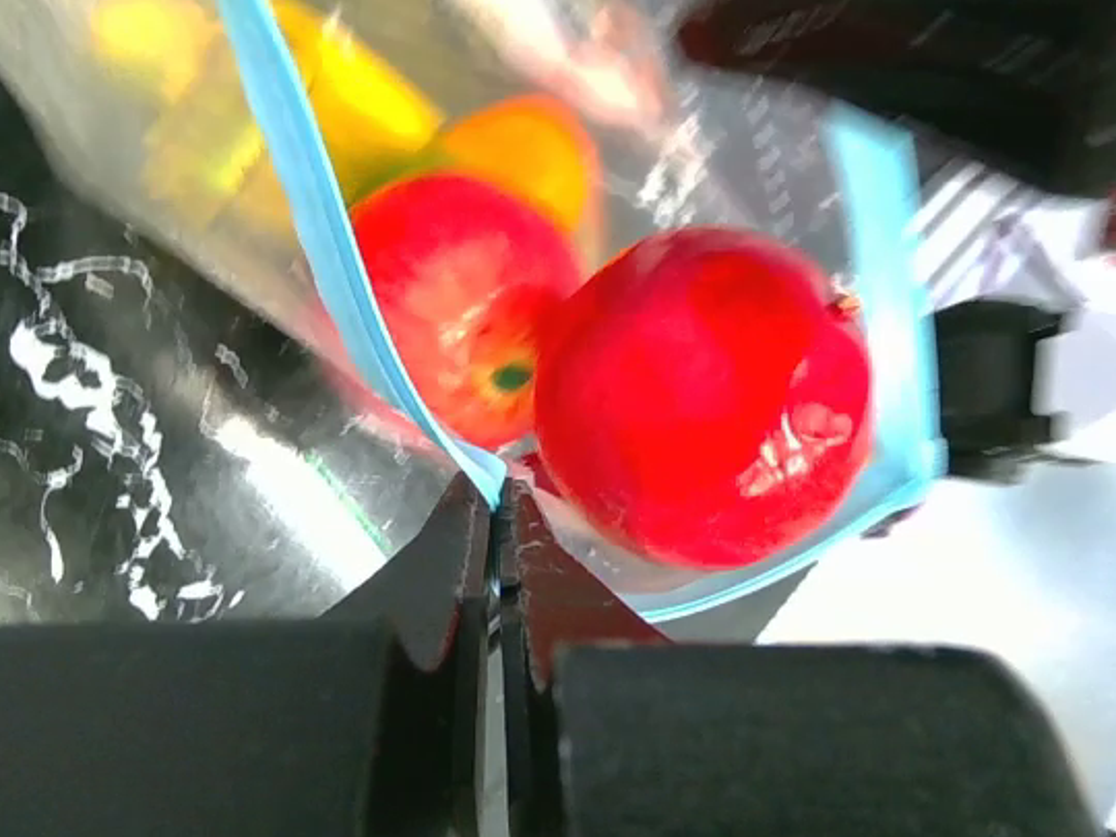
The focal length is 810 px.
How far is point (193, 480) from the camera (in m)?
0.33
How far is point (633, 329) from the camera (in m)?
0.17
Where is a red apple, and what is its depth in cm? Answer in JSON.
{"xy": [703, 370], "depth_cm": 16.0}
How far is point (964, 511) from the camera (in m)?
0.56
